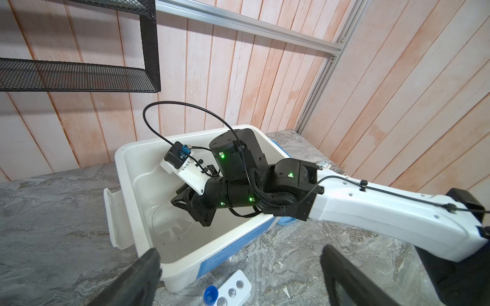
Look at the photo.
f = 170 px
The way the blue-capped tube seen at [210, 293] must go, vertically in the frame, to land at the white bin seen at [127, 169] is up.
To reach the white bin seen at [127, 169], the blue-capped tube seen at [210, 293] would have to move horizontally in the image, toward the left.
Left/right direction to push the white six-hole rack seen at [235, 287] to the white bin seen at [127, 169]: left.
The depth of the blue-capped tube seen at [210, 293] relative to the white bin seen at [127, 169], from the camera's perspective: closer.
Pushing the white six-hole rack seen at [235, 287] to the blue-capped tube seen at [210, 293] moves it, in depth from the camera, closer
